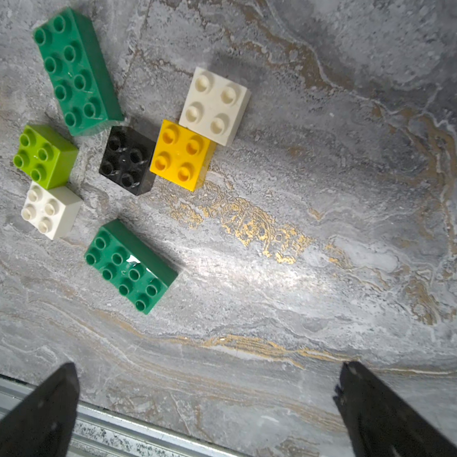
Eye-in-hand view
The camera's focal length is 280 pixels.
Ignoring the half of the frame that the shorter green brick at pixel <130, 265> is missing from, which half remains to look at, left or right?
left
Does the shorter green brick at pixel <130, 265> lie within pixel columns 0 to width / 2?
yes
